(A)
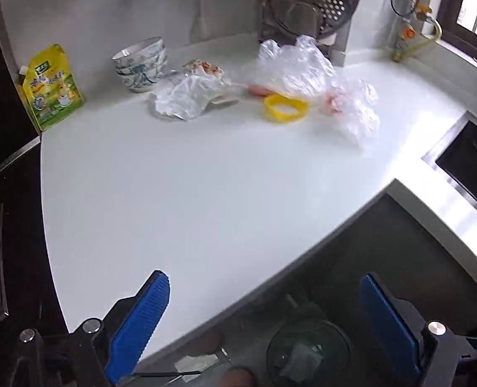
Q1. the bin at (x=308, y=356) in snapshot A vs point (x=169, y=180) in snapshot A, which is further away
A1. bin at (x=308, y=356) in snapshot A

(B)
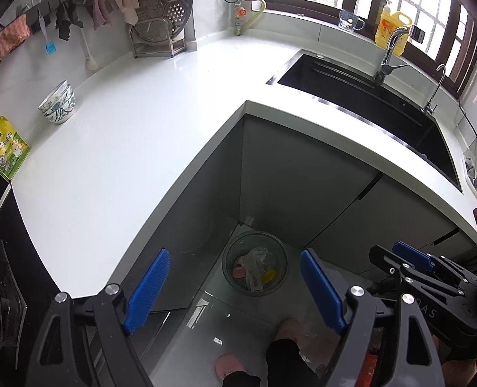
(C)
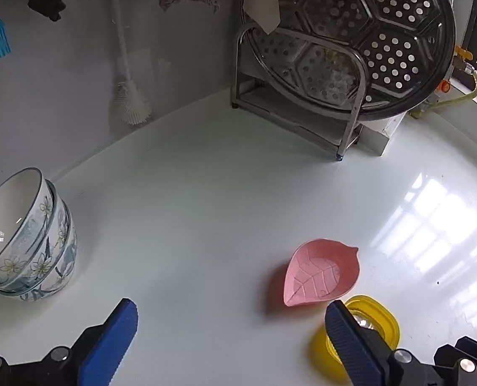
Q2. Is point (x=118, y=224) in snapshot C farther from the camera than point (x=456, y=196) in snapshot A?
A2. No.

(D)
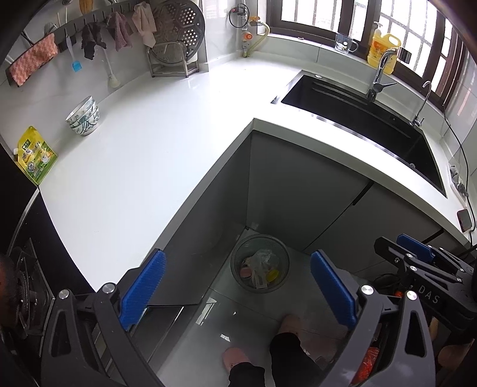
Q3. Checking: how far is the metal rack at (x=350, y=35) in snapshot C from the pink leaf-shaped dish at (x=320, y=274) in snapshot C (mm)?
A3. 301

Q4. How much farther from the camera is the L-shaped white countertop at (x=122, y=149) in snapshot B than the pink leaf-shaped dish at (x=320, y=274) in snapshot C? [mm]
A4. 74

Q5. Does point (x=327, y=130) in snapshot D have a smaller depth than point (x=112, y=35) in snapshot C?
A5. No.

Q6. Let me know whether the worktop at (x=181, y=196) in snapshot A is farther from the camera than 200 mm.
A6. Yes.

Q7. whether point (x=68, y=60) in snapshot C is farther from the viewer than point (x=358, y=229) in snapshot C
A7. No.

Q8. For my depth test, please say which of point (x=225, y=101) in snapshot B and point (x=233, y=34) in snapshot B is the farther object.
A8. point (x=233, y=34) in snapshot B

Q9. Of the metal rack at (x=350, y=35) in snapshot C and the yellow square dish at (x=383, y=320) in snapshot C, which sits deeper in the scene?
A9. metal rack

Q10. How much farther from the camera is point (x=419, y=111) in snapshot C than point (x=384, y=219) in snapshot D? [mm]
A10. 74

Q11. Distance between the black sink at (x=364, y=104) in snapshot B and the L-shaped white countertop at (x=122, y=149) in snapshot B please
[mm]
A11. 839

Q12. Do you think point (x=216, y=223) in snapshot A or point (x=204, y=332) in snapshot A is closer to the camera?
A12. point (x=204, y=332) in snapshot A

